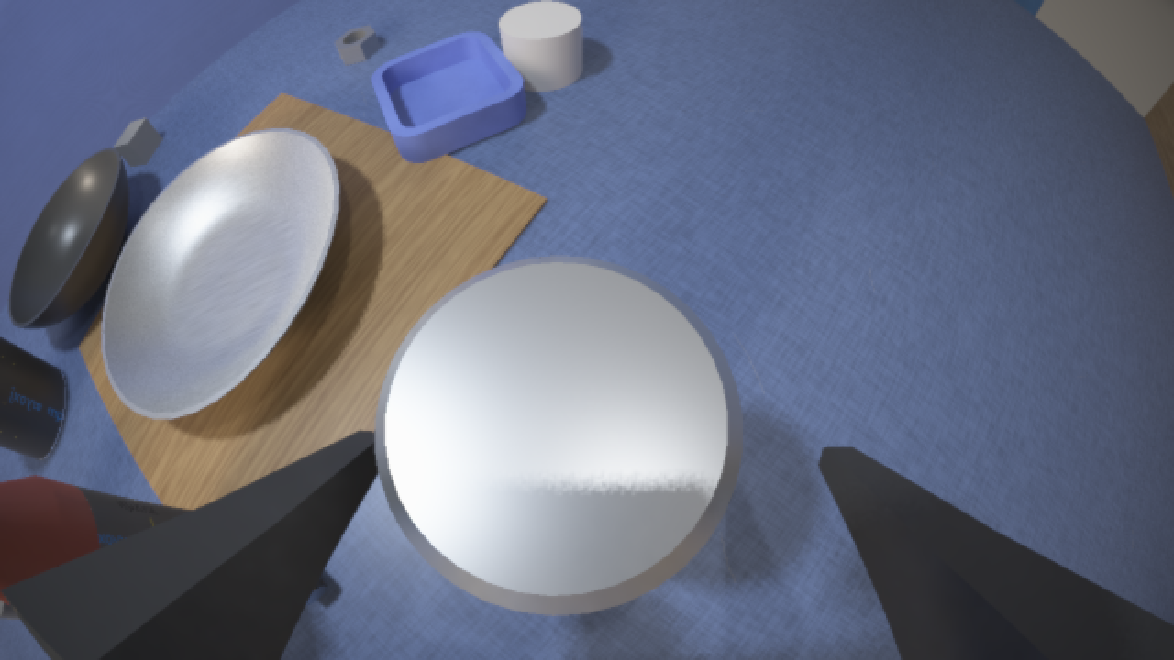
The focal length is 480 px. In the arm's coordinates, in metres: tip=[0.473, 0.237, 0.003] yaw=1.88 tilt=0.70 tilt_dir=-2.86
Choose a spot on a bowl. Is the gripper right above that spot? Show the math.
Bowl: pixel (219, 272)
Where the gripper would land if lowered vertically: (598, 488)
Error right in the picture ≈ -0.229 m
Error up in the picture ≈ 0.096 m
Picture right, in the arm's axes = (cos(yaw), sin(yaw)) = (cos(1.88), sin(1.88)) = (-0.304, 0.953)
Picture up, in the arm's axes = (-sin(yaw), cos(yaw)) = (-0.953, -0.304)
Move = error right × picture right + error up × picture up = -0.229 × (-0.304, 0.953) + 0.096 × (-0.953, -0.304) = (-0.022, -0.247) m
Target = tip + move = (0.473, 0.237) + (-0.022, -0.247) = (0.451, -0.010) m
Length of the move = √((-0.022)² + (-0.247)²) = 0.248 m
Lined up (within 0.02 m)? 0.248 ≥ 0.02, so no
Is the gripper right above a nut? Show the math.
Nut: pixel (360, 48)
Where the gripper would land if lowered vertically: (598, 488)
Error right in the picture ≈ -0.194 m
Error up in the picture ≈ 0.296 m
Picture right, in the arm's axes = (cos(yaw), sin(yaw)) = (cos(1.88), sin(1.88)) = (-0.304, 0.953)
Picture up, in the arm's axes = (-sin(yaw), cos(yaw)) = (-0.953, -0.304)
Move = error right × picture right + error up × picture up = -0.194 × (-0.304, 0.953) + 0.296 × (-0.953, -0.304) = (-0.223, -0.275) m
Target = tip + move = (0.473, 0.237) + (-0.223, -0.275) = (0.250, -0.038) m
Length of the move = √((-0.223)² + (-0.275)²) = 0.354 m
Lined up (within 0.02 m)? 0.354 ≥ 0.02, so no
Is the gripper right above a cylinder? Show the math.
Cylinder: pixel (543, 44)
Where the gripper would land if lowered vertically: (598, 488)
Error right in the picture ≈ -0.040 m
Error up in the picture ≈ 0.239 m
Picture right, in the arm's axes = (cos(yaw), sin(yaw)) = (cos(1.88), sin(1.88)) = (-0.304, 0.953)
Picture up, in the arm's axes = (-sin(yaw), cos(yaw)) = (-0.953, -0.304)
Move = error right × picture right + error up × picture up = -0.040 × (-0.304, 0.953) + 0.239 × (-0.953, -0.304) = (-0.216, -0.111) m
Target = tip + move = (0.473, 0.237) + (-0.216, -0.111) = (0.257, 0.126) m
Length of the move = √((-0.216)² + (-0.111)²) = 0.243 m
Lined up (within 0.02 m)? 0.243 ≥ 0.02, so no
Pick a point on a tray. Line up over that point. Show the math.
Tray: pixel (444, 90)
Where the gripper would land if lowered vertically: (598, 488)
Error right in the picture ≈ -0.108 m
Error up in the picture ≈ 0.236 m
Picture right, in the arm's axes = (cos(yaw), sin(yaw)) = (cos(1.88), sin(1.88)) = (-0.304, 0.953)
Picture up, in the arm's axes = (-sin(yaw), cos(yaw)) = (-0.953, -0.304)
Move = error right × picture right + error up × picture up = -0.108 × (-0.304, 0.953) + 0.236 × (-0.953, -0.304) = (-0.192, -0.175) m
Target = tip + move = (0.473, 0.237) + (-0.192, -0.175) = (0.281, 0.062) m
Length of the move = √((-0.192)² + (-0.175)²) = 0.260 m
Lined up already (within 0.02 m)? 0.260 ≥ 0.02, so no
